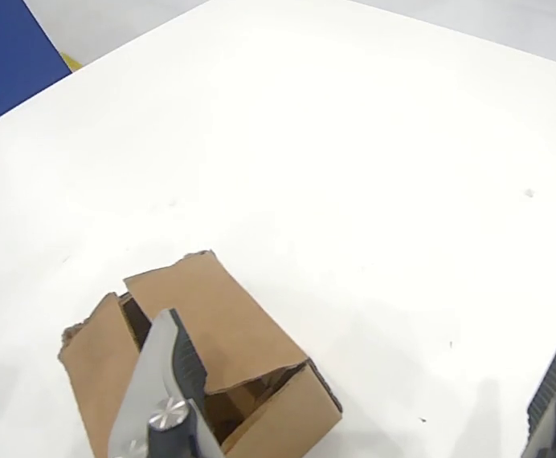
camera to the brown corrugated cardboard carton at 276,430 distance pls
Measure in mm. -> Roughly 144mm.
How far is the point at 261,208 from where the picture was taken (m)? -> I'd estimate 0.316m.
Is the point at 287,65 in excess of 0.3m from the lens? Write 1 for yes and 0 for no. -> 1
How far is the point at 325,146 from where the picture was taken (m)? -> Its depth is about 0.349m.
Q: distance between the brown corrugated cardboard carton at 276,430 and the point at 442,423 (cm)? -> Best guess: 9.7cm.
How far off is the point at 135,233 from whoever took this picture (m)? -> The camera is 0.328m from the point at 135,233.
